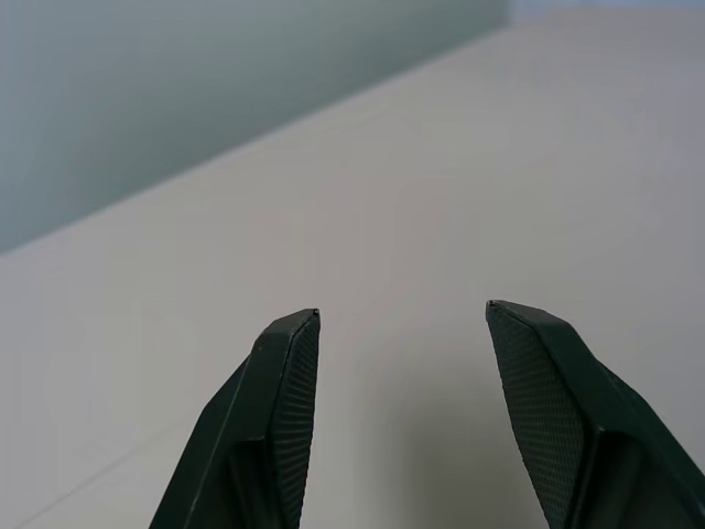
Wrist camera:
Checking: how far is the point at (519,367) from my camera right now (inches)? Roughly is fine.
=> 3 in.
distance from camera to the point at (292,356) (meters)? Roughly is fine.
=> 0.07 m.
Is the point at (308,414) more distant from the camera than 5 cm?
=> Yes.
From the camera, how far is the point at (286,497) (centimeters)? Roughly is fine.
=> 7 cm.
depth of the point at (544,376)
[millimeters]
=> 72 mm.
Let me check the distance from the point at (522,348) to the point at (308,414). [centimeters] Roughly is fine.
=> 4 cm.
